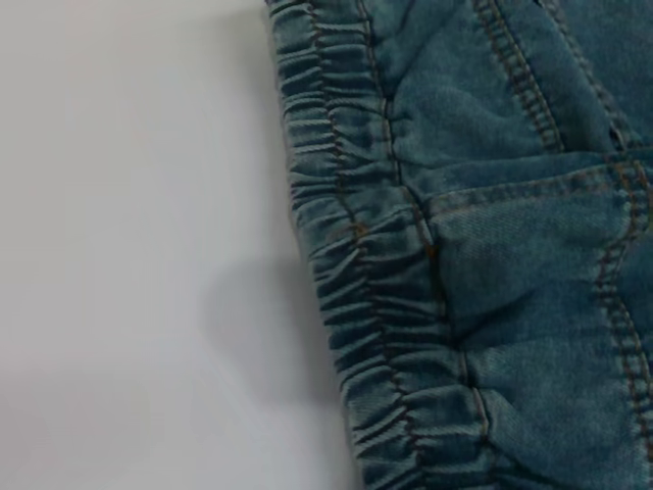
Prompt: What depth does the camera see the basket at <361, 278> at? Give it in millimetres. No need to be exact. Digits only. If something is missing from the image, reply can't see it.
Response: can't see it

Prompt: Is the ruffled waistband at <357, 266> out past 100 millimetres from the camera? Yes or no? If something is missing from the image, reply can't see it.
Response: Yes

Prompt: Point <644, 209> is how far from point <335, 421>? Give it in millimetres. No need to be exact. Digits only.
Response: 151

